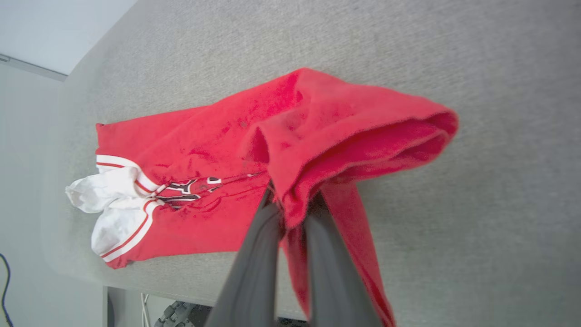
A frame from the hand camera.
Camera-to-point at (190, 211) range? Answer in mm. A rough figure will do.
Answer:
222
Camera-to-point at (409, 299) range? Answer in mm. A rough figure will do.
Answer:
143
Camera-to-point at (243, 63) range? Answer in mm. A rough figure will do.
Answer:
211
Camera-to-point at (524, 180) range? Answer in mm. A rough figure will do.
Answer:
118
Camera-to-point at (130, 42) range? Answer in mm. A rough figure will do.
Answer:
347
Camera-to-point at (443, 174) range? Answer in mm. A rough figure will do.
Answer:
136
